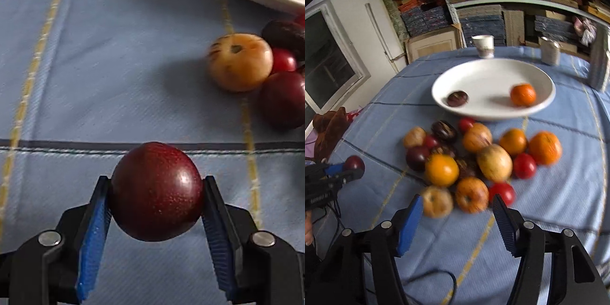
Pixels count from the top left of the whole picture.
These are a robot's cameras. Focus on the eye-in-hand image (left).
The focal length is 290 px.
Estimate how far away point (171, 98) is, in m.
0.20
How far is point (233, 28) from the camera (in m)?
0.24
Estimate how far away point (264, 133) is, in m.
0.19
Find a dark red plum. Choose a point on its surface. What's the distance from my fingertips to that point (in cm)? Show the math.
Where the fingertips would meet: pixel (155, 189), depth ≈ 13.1 cm
Dark red plum: pixel (157, 192), depth ≈ 10.2 cm
Forward = object depth - fingertip depth = 10.2 - 13.1 = -2.9 cm
Right of the fingertips ≈ 0.1 cm
Down from the fingertips ≈ -0.7 cm
Distance = sqrt(forward^2 + right^2 + down^2) = sqrt((-2.9)^2 + 0.1^2 + (-0.7)^2) = 3.0 cm
